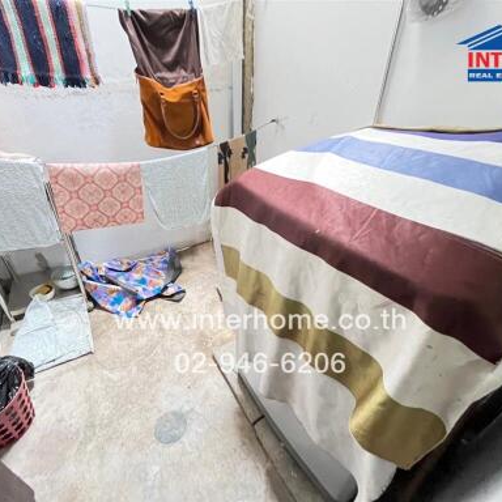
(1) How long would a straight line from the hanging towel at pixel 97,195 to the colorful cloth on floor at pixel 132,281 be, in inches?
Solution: 23.6 in
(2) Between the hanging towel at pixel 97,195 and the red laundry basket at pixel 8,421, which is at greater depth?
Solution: the hanging towel
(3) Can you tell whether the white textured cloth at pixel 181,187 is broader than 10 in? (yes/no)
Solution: yes
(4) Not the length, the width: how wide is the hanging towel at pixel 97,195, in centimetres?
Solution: 39.2 cm
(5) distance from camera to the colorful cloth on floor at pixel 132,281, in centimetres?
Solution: 193.6 cm
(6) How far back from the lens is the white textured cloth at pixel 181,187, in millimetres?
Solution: 1662 mm
